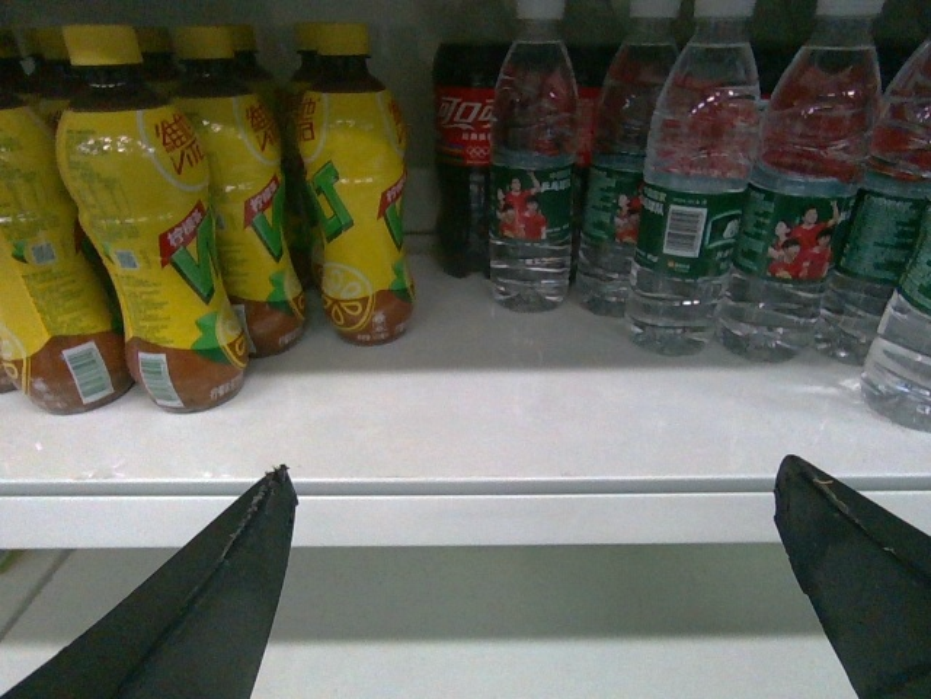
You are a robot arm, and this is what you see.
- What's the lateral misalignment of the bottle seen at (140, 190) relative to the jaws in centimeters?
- Left 17.4 centimeters
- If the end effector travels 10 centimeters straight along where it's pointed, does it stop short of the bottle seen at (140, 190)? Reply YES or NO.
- YES
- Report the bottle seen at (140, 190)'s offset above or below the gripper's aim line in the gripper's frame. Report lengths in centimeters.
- Up 0.1 centimeters
